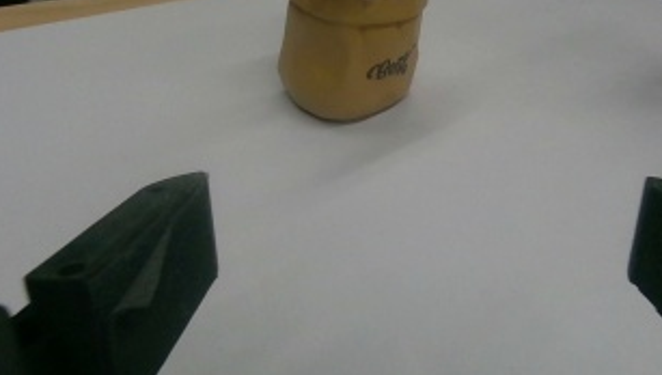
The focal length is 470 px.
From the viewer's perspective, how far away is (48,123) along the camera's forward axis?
0.863 feet

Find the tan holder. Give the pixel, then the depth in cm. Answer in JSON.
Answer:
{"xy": [352, 44], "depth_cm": 24.1}

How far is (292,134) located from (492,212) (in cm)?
11.6

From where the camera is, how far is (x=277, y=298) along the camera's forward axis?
185mm

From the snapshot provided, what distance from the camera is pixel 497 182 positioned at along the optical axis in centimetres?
24.1

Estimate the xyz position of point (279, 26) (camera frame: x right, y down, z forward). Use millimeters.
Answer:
(-40, -127, 371)

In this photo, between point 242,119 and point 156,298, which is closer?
point 156,298

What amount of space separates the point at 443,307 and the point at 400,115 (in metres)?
0.137

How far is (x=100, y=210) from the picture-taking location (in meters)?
0.217

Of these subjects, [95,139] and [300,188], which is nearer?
[300,188]

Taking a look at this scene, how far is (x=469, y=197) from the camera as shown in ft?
0.761

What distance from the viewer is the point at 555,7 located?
43.9 cm

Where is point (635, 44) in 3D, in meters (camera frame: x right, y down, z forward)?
(0.268, -0.127, 0.384)

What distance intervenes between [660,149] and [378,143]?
177 millimetres

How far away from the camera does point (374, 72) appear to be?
0.254 meters

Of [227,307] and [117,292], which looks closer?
[117,292]

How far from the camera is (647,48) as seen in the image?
1.237 feet

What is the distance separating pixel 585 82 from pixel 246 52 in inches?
9.78
